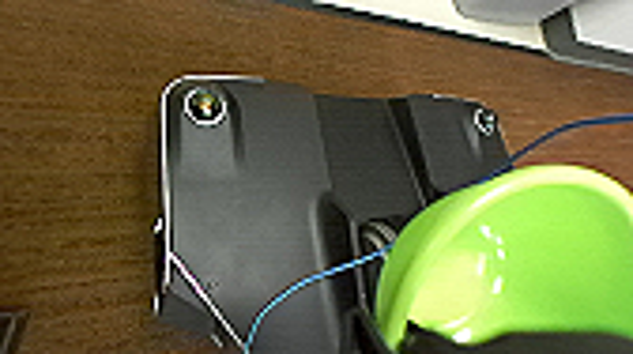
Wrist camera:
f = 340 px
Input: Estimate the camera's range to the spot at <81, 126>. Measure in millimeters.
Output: I'd say 603 mm.
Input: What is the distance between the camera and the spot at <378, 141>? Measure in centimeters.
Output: Roughly 63.5 cm from the viewpoint.
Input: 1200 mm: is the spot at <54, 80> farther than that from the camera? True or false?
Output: false
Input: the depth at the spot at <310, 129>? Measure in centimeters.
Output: Close to 53.4 cm.
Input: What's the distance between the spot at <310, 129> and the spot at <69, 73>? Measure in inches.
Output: About 18.6 in apart.
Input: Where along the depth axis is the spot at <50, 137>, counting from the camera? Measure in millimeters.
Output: 598 mm from the camera.
